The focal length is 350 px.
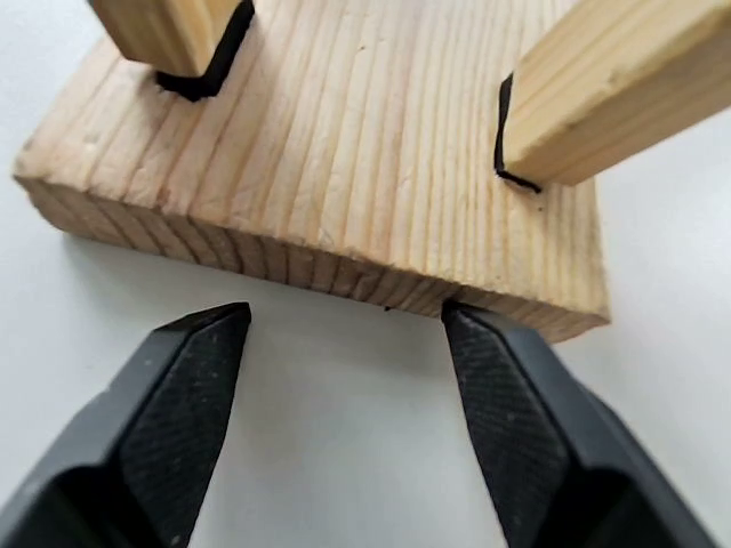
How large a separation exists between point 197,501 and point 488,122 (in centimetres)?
12.8

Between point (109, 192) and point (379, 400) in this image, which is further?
point (379, 400)

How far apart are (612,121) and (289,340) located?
0.309 feet

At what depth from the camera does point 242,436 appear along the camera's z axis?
3.44 inches

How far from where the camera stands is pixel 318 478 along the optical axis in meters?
0.09

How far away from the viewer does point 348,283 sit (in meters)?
0.10

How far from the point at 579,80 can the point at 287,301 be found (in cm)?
9.1

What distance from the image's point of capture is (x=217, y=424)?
2.99 inches

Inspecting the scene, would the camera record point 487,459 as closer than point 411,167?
Yes

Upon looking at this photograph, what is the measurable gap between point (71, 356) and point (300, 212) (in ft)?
0.22

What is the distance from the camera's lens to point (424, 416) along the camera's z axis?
9.8 centimetres

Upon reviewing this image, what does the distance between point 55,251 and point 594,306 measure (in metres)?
0.15

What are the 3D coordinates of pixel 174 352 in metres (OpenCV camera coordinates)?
(-0.035, 0.011, 0.065)

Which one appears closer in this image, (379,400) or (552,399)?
(552,399)

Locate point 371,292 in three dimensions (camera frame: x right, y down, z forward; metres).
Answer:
(0.004, 0.000, 0.100)

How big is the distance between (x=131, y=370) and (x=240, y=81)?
0.08 meters

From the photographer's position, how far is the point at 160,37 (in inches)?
2.88

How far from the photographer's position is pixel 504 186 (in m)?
0.10

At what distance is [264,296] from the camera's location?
100 mm

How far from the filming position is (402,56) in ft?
0.36

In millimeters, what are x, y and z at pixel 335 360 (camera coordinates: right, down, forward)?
(-7, 19, 98)
